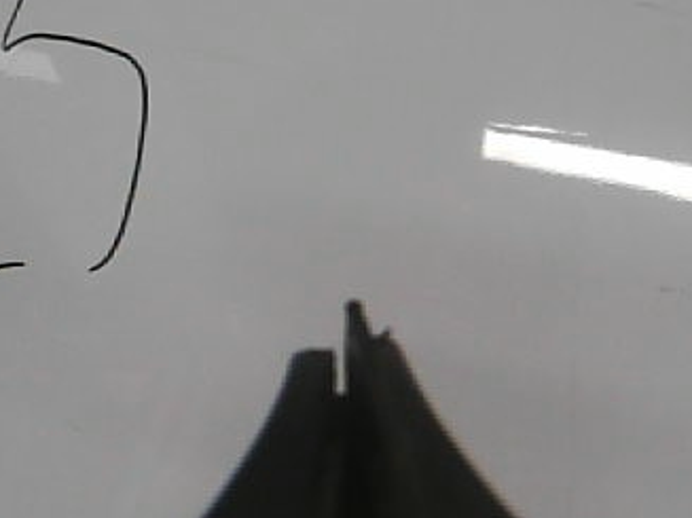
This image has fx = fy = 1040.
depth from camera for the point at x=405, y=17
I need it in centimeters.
About 38.9cm

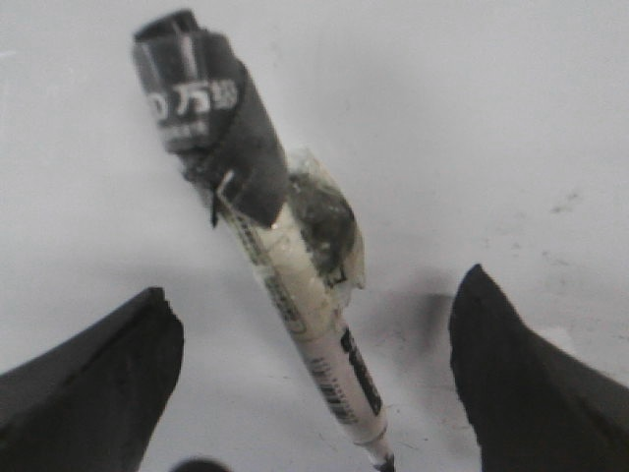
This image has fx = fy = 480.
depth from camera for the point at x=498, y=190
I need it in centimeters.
About 12.3cm

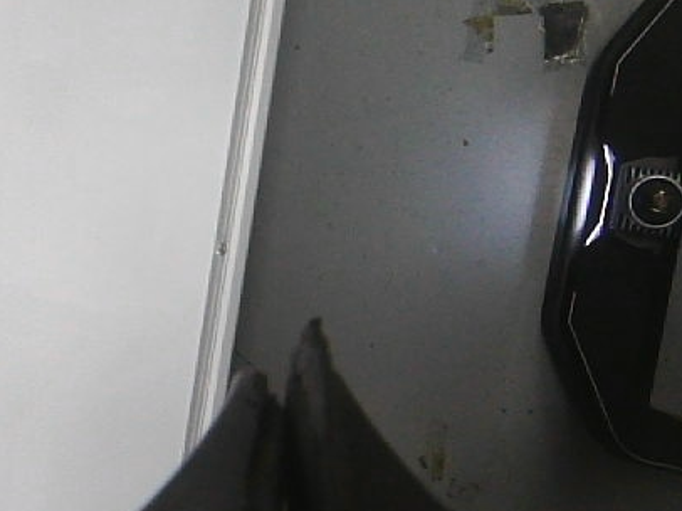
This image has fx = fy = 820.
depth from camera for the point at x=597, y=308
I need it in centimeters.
About 87.6cm

